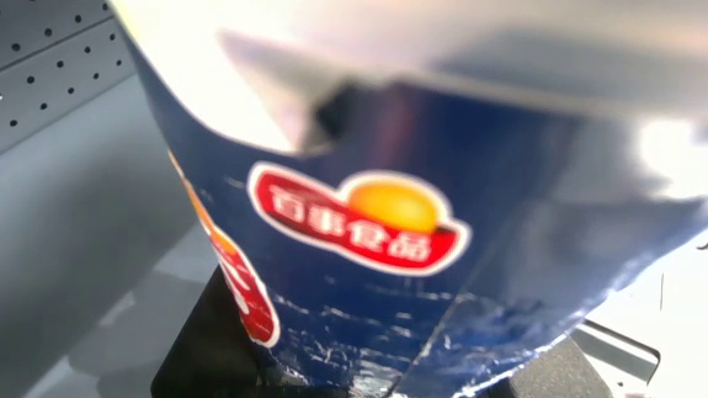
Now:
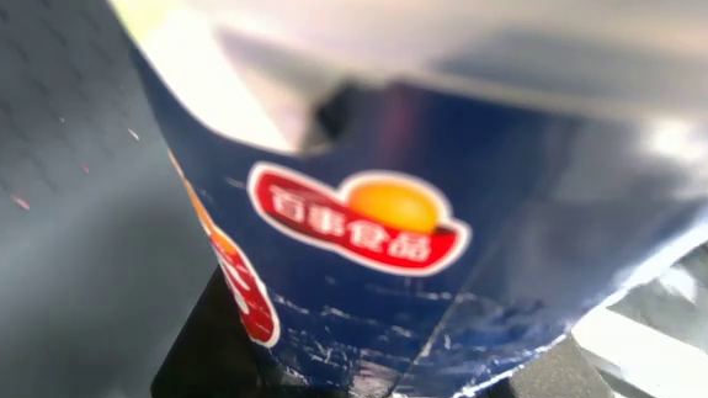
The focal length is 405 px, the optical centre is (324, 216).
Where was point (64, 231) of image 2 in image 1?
[6, 199]
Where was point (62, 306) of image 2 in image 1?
[5, 275]
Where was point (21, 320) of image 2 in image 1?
out of view
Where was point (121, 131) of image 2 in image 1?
[67, 95]
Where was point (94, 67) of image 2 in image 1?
[31, 21]
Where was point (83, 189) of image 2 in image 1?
[27, 155]
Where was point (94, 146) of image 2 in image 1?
[37, 110]
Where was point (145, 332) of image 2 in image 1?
[99, 299]
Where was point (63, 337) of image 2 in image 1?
[7, 307]
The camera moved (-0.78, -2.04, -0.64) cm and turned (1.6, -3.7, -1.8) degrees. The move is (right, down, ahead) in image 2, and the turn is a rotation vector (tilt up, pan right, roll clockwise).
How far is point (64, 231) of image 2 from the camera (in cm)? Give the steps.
Match in image 1: (6, 199)
Lens distortion: small
Corrected for the turn = (6, 199) rotated by (-1.6, 3.7, 1.8) degrees = (47, 202)
Shift in y = 202 - 231 = -29 px
Pixels from centre = 202 - 216 = -14 px
Depth = (focal length · move down - pixels from centre · move ahead) / shift = (405 · (-2.04) - (-14) · (-0.64)) / (-29) = (-826.2 - 8.96) / (-29) = -835.16 / (-29) = 28.8 cm
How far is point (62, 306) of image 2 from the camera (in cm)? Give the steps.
Match in image 1: (5, 275)
Lens distortion: small
Corrected for the turn = (5, 275) rotated by (-1.6, 3.7, 1.8) degrees = (42, 274)
Shift in y = 274 - 306 = -32 px
Pixels from centre = 274 - 216 = 58 px
Depth = (focal length · move down - pixels from centre · move ahead) / shift = (405 · (-2.04) - 58 · (-0.64)) / (-32) = (-826.2 - (-37.12)) / (-32) = -789.08 / (-32) = 24.7 cm
